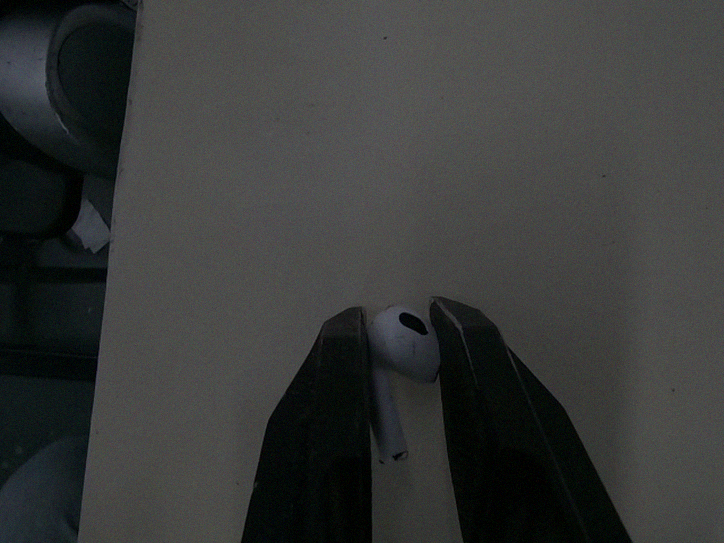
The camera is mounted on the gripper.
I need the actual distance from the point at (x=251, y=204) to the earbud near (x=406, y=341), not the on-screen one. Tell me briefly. roughly 5.2 centimetres
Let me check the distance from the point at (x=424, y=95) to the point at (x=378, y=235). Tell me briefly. It's about 3.5 centimetres.
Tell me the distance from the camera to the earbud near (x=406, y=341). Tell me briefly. Maybe 8.6 centimetres.
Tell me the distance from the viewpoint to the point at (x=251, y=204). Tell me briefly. I'd say 10.8 centimetres.
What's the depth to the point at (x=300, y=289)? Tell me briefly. It's about 10.7 centimetres away.
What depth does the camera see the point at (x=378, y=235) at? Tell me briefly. I'd say 10.5 centimetres.
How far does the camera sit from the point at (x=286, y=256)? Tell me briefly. 10.7 centimetres from the camera.
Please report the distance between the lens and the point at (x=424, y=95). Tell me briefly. It's roughly 10.4 centimetres from the lens.
